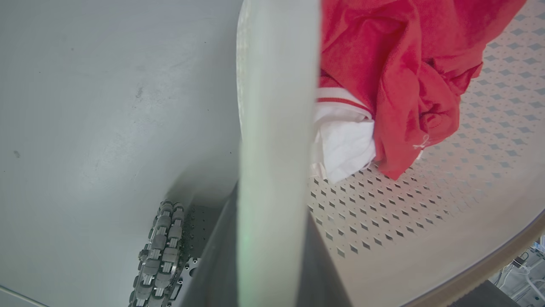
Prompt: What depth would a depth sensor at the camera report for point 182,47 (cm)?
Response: 37.7 cm.

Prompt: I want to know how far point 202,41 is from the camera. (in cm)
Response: 38.2 cm.

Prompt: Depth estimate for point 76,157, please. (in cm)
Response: 39.7 cm.

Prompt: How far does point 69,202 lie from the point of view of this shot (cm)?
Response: 42.4 cm.

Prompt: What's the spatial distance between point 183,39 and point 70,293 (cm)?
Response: 69.7 cm.

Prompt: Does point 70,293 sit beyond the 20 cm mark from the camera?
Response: Yes.

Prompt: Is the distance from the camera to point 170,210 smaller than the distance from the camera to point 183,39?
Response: No.

